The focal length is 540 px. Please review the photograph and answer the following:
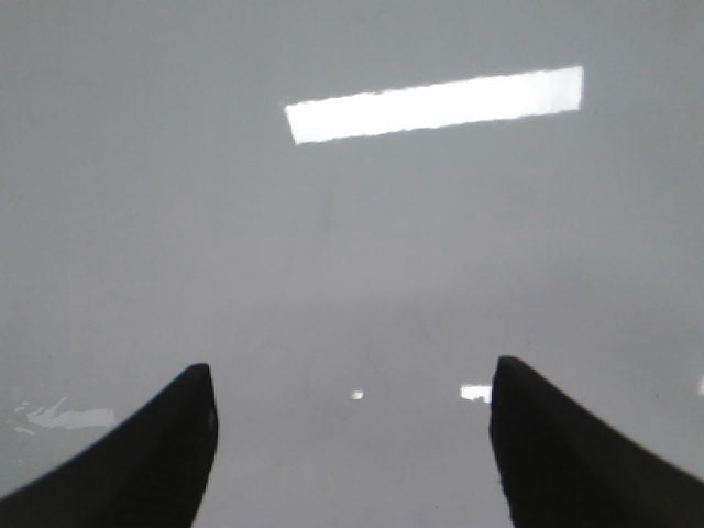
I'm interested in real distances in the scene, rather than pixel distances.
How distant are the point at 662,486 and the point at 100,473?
0.074m

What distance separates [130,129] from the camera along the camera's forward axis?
38.7cm

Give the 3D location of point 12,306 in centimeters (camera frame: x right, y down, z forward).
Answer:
(-23.7, 3.7, 37.4)

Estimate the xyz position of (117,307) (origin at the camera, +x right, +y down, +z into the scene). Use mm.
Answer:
(-162, 37, 366)

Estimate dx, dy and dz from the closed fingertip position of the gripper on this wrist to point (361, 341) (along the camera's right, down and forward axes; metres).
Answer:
(0.002, 0.025, 0.228)

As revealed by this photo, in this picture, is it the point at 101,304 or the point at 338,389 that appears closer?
the point at 338,389

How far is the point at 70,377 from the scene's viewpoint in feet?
1.187

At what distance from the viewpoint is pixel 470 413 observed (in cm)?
33.1

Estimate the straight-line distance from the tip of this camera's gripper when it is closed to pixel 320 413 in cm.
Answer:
23.5

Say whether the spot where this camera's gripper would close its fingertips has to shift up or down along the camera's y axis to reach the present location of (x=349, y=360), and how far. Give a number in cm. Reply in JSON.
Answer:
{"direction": "down", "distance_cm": 3.7}

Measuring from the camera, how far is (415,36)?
376 mm

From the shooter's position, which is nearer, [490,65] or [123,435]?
[123,435]

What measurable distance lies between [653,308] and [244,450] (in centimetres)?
26.7

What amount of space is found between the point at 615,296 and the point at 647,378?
2.01 inches

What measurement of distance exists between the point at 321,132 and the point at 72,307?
20.8 centimetres

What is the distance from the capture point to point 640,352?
32.5 centimetres

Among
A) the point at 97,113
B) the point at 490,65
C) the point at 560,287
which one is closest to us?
the point at 560,287

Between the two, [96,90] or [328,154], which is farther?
[96,90]

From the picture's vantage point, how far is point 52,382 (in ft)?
1.190

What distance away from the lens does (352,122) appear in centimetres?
37.1

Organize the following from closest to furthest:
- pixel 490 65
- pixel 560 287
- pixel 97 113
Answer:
pixel 560 287 < pixel 490 65 < pixel 97 113

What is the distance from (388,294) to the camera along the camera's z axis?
34.8 centimetres

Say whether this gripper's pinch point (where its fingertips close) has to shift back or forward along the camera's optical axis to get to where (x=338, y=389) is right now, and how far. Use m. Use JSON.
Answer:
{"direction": "forward", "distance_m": 0.224}

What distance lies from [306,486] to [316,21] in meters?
0.314

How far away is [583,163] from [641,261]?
7.1cm

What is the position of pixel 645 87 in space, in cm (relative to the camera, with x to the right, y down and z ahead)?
(18.7, -10.7, 35.3)

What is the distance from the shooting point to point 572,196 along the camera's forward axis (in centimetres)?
34.6
